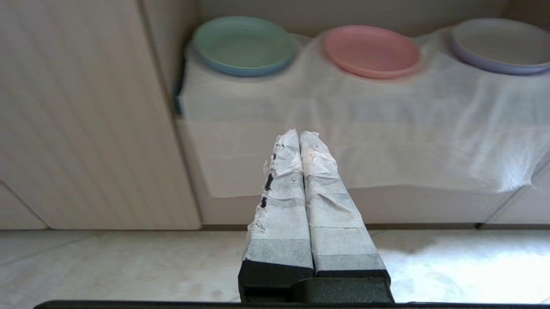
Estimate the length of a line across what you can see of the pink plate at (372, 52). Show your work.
Actual span ≈ 19.6 cm
Opposite edges: (324, 44), (419, 60)
Apparent span = √((419 − 324)² + (60 − 44)²) = 96 px
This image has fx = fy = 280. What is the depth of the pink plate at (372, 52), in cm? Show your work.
Depth = focal length × actual span ÷ apparent span = 280 × 19.6 ÷ 96 = 57.2 cm
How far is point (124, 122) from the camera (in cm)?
49.8
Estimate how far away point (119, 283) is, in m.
0.707
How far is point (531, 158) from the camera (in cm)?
59.5
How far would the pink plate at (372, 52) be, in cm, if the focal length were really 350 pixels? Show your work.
Depth = focal length × actual span ÷ apparent span = 350 × 19.6 ÷ 96 = 71.5 cm
